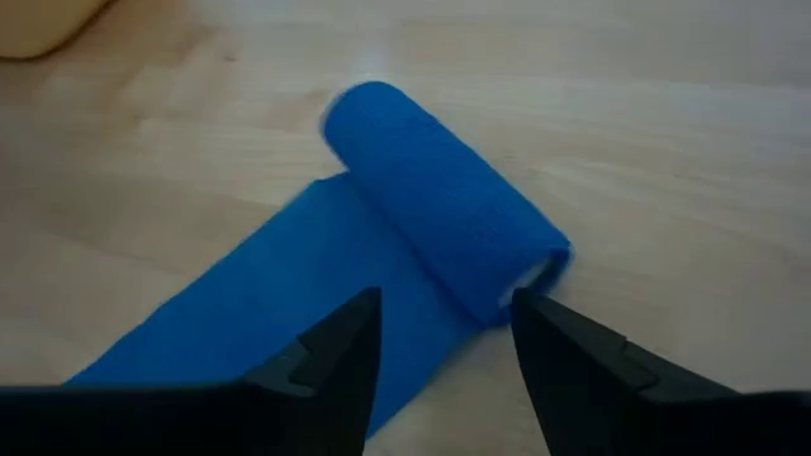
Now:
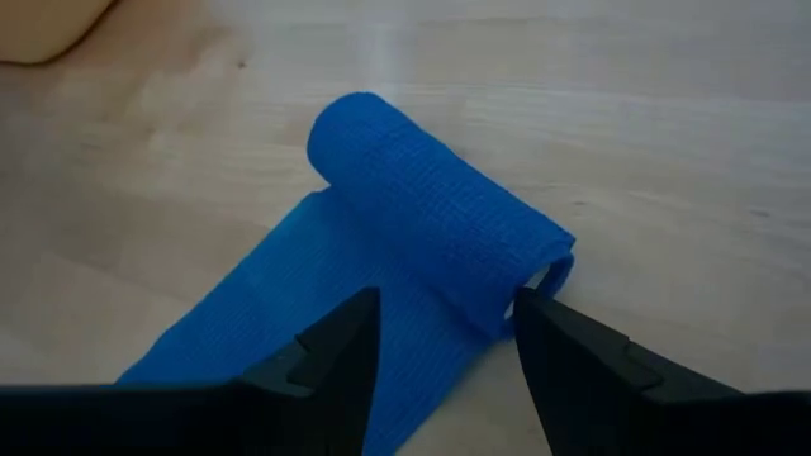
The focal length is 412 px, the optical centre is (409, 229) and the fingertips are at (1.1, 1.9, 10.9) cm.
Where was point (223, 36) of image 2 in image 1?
[213, 34]
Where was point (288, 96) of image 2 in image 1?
[276, 86]
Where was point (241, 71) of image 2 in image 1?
[230, 65]
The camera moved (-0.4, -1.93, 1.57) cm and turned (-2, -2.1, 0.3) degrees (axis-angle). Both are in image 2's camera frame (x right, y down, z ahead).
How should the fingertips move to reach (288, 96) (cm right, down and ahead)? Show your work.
In image 1: (276, 86)
Lens distortion: small
With the camera's turn undone = (276, 86) rotated by (2, 2.1, -0.3) degrees = (290, 72)
Shift in y = 72 - 96 = -24 px
Pixels from centre = 72 - 229 = -157 px
Depth = (focal length * move down - pixels from centre * move ahead) / shift = (412 * (-1.93) - (-157) * 1.57) / (-24) = (-795.16 - (-246.49)) / (-24) = -548.67 / (-24) = 22.9 cm
Right of the camera = (x - centre x) * depth / focal length = (288 - 409) * 22.9 / 412 = -6.7 cm
Down from the camera = (y - centre y) * depth / focal length = (96 - 229) * 22.9 / 412 = -7.4 cm
From the fingertips = (right, down, depth) - fingertips = (-6.7, -7.4, 22.9) - (1.1, 1.9, 10.9) = (-7.8, -9.3, 12.0) cm
Would the fingertips close on that exact spot? no
